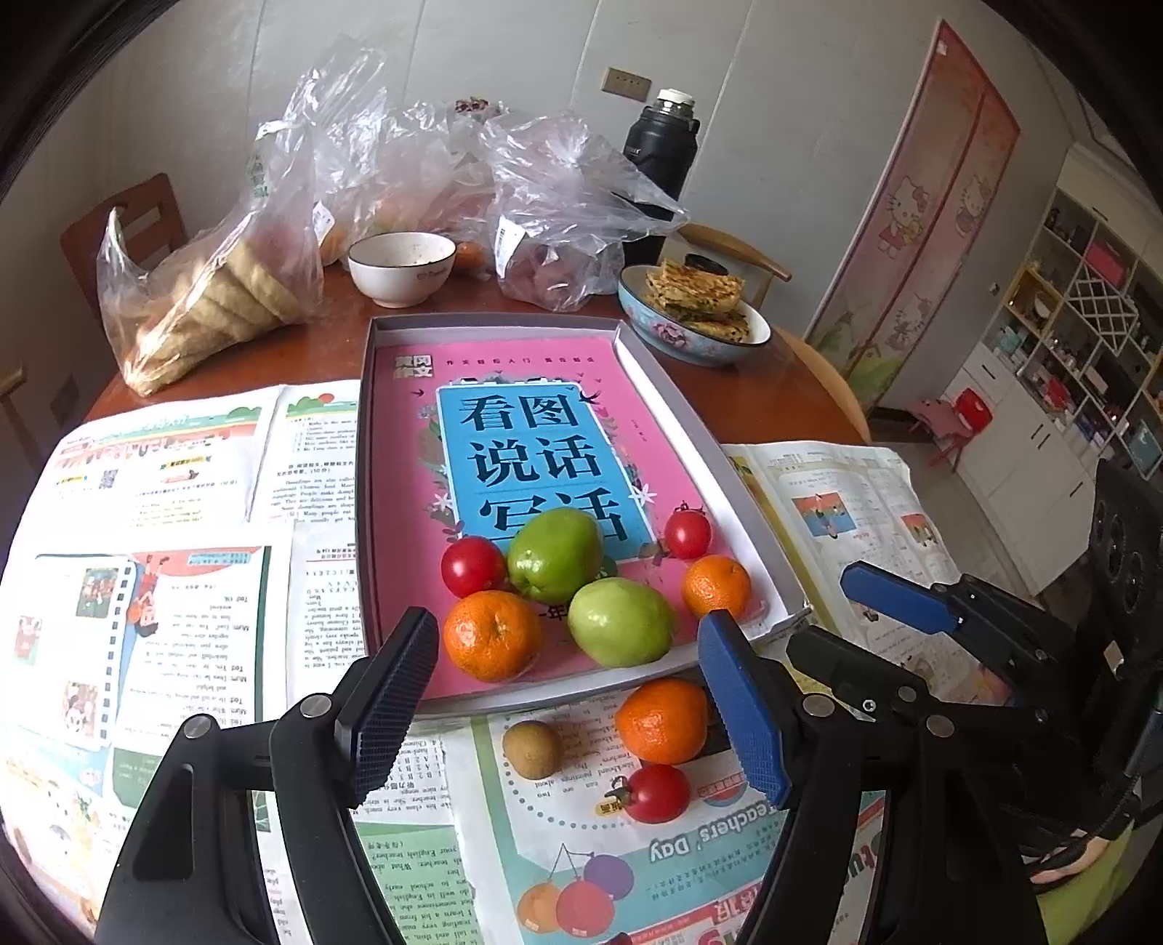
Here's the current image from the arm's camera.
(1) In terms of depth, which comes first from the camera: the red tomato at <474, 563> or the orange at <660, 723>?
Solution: the orange
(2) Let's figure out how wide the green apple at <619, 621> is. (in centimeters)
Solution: 4.8 cm
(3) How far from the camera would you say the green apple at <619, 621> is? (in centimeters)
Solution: 18.9 cm
